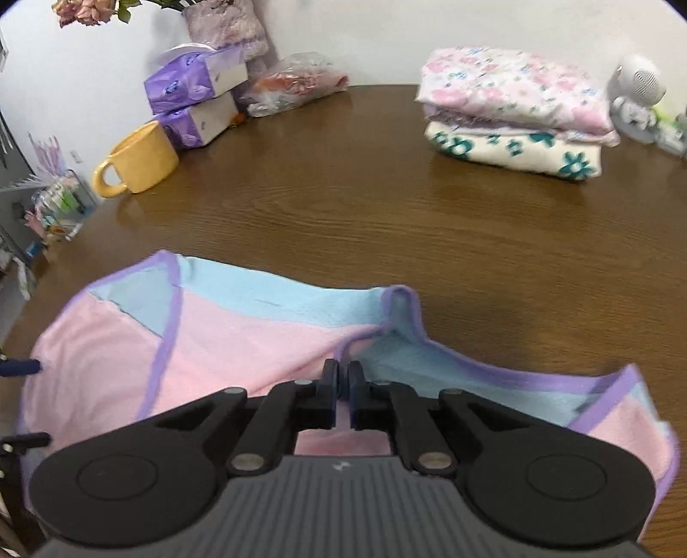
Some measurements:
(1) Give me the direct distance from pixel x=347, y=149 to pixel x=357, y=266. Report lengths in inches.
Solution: Approximately 6.8 inches.
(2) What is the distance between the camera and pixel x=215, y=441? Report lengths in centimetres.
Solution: Approximately 6.1 centimetres.
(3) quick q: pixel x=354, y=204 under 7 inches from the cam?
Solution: No.
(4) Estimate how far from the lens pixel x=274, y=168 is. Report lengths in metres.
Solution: Approximately 0.331 metres.
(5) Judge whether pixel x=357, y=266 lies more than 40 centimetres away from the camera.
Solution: No.
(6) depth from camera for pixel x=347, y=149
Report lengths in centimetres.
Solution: Approximately 32.6 centimetres.
